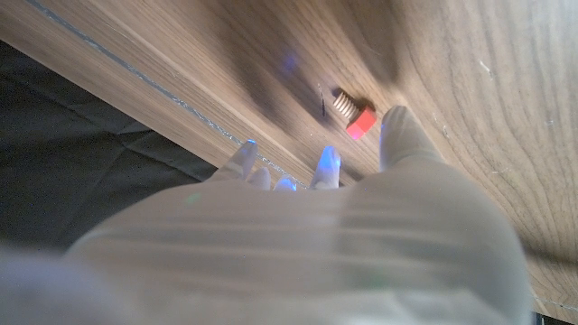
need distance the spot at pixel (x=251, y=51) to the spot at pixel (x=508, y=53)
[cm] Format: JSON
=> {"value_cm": 15.7}
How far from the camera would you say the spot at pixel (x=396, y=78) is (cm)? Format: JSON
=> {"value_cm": 13.4}
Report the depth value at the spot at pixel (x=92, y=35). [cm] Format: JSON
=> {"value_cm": 23.0}
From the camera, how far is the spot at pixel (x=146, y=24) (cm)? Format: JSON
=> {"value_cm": 18.1}
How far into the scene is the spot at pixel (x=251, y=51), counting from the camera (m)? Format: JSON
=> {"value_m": 0.161}
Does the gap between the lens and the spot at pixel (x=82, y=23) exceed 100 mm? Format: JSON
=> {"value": true}
